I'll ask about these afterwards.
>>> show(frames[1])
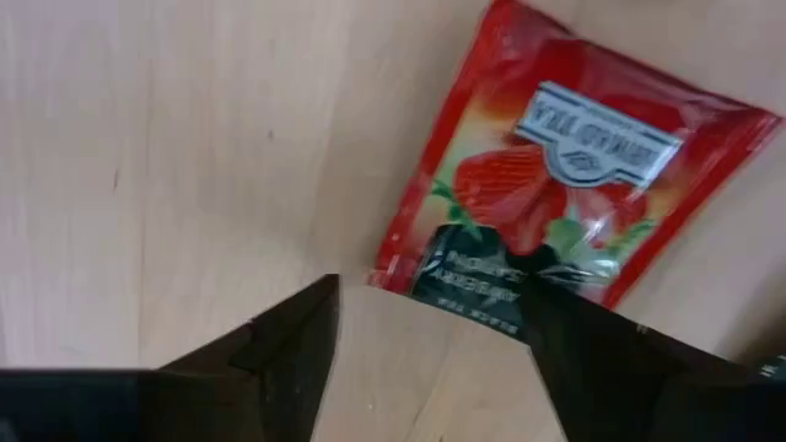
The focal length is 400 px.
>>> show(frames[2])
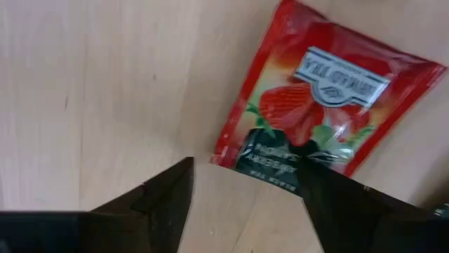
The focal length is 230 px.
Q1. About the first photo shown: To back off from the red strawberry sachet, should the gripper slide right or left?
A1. Left

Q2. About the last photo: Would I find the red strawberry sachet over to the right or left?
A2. Right

